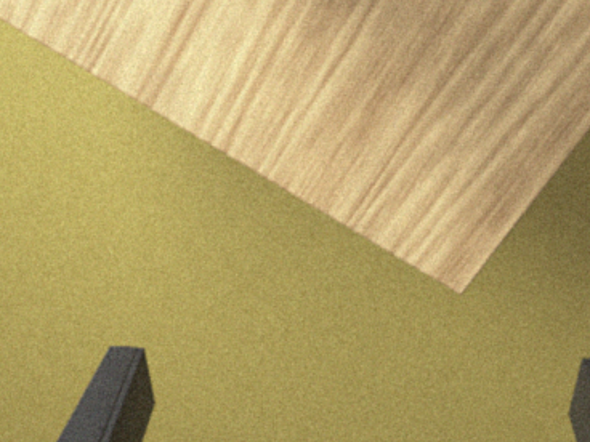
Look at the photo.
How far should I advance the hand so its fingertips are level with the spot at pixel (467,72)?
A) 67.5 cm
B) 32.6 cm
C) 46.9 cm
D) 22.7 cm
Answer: B)
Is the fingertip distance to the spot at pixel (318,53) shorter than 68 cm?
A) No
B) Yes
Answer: B)
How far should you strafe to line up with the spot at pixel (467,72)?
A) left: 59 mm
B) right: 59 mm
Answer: B)
